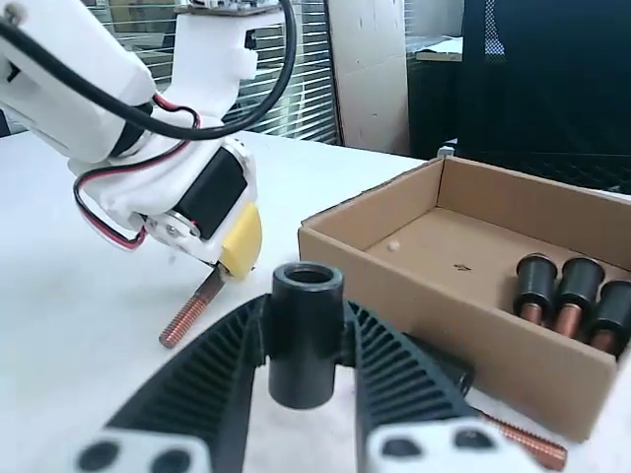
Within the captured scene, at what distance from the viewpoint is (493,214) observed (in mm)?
350

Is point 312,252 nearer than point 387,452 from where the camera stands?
No

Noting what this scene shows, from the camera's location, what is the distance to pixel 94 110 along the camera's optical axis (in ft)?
0.623

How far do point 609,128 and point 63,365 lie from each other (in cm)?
75.5

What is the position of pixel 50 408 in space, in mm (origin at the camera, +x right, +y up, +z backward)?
(-133, -84, -217)

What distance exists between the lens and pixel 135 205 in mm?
218

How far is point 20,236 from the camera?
0.368 m

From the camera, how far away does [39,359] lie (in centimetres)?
24.4

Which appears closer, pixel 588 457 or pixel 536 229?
pixel 588 457

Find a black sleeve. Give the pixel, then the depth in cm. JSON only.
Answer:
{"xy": [307, 345], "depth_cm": 12.4}

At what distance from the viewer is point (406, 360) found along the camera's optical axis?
3.99 inches

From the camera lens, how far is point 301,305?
120mm

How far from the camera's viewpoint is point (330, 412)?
8.31 inches

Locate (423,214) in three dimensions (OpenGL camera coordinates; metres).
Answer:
(0.084, 0.019, -0.375)

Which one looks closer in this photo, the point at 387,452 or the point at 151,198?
the point at 387,452

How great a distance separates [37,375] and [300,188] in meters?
0.284

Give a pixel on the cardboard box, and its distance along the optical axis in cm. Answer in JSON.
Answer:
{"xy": [424, 297], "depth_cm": 22.9}

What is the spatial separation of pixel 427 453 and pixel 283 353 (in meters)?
0.062

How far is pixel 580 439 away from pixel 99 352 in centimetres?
24.4
